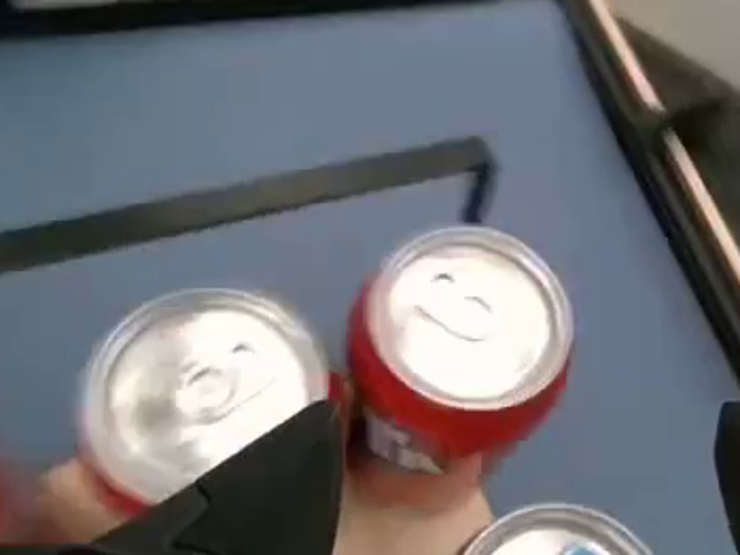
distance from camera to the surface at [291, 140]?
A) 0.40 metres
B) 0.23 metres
A
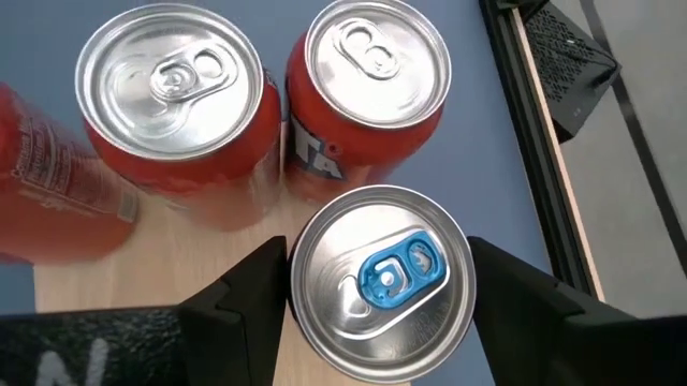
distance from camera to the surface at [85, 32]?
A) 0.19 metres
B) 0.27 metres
B
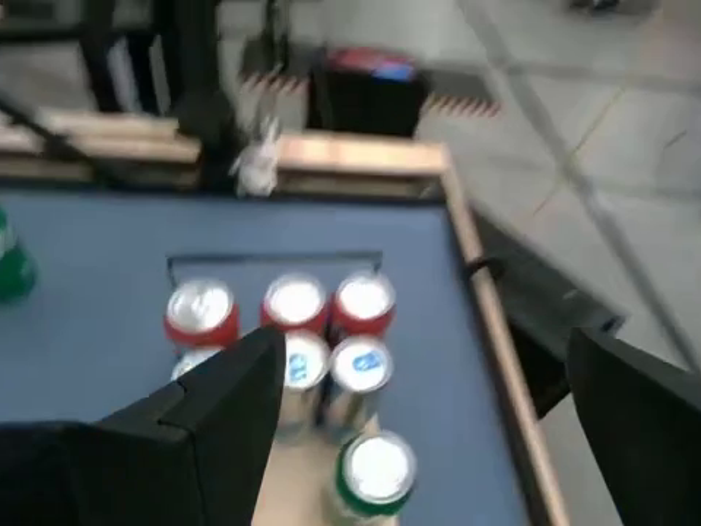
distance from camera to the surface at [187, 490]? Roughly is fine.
0.07 metres
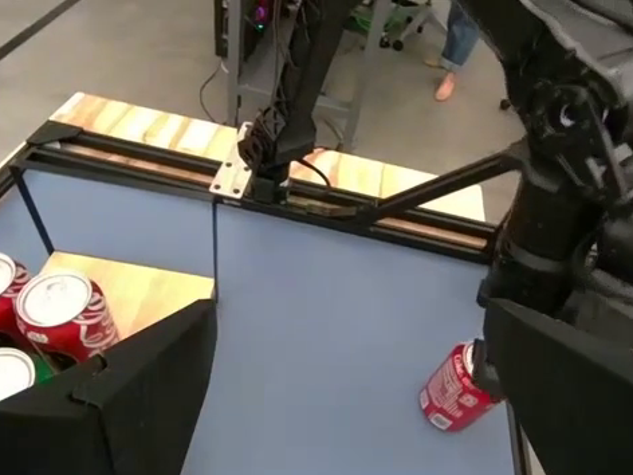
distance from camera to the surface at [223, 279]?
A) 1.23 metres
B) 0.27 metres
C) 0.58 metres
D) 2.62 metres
C
